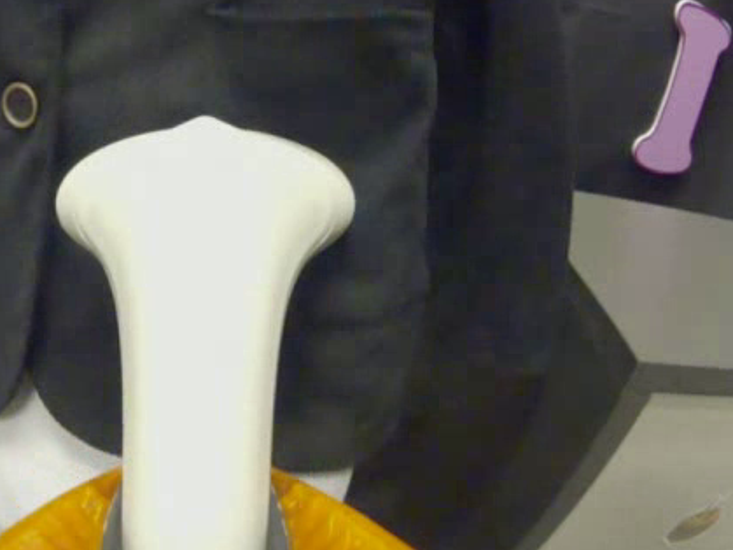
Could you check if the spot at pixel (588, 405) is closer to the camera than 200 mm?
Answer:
No
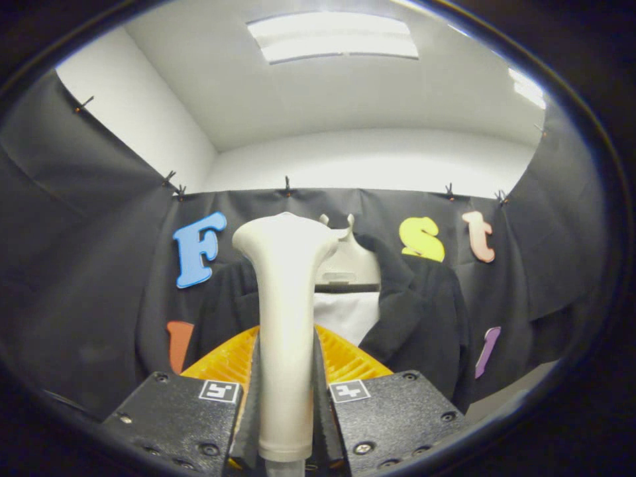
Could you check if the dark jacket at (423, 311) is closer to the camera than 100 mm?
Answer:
No
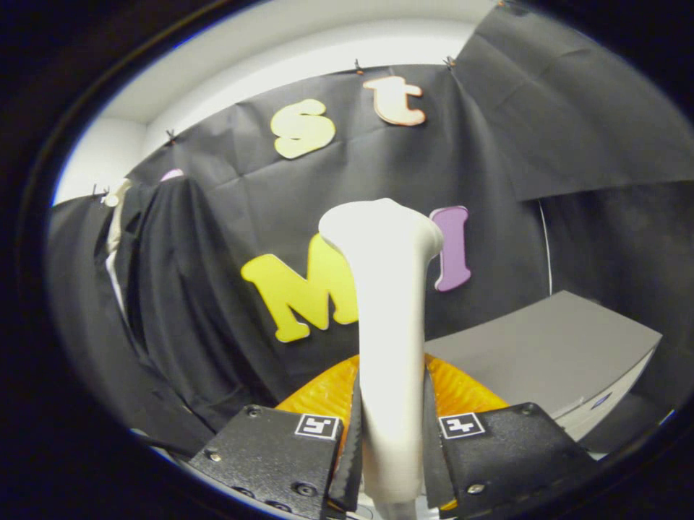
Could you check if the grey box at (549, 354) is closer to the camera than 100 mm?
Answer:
No
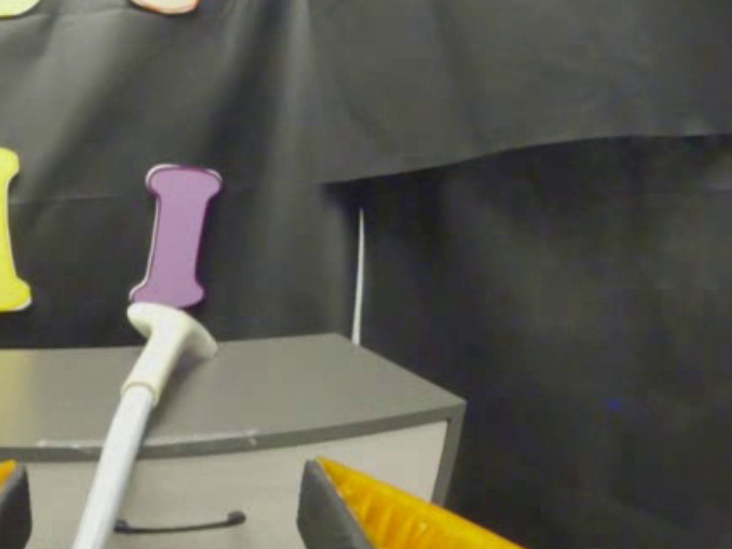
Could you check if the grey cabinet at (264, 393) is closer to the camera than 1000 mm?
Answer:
Yes
